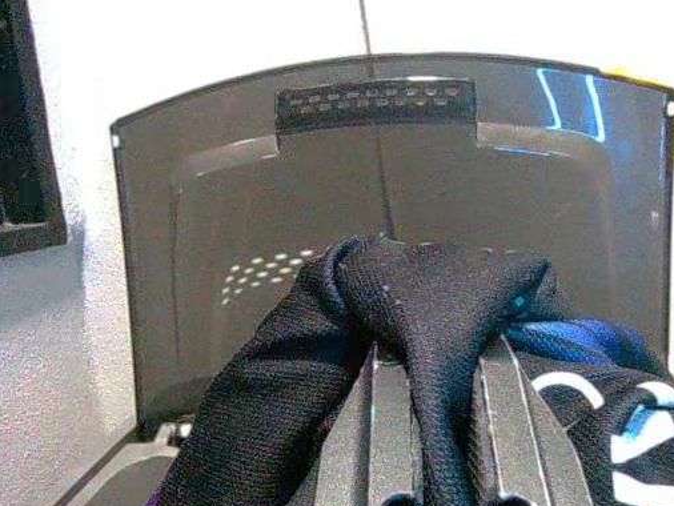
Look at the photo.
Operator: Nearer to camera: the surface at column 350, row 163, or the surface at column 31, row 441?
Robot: The surface at column 350, row 163 is closest.
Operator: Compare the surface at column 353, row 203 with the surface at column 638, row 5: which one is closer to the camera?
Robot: Going with the surface at column 353, row 203.
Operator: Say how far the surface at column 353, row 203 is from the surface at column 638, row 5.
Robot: My estimate is 12.4 inches.
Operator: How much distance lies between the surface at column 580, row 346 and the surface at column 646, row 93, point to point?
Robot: The distance is about 12.5 inches.
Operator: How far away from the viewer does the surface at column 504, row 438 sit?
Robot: Depth: 2.8 inches.
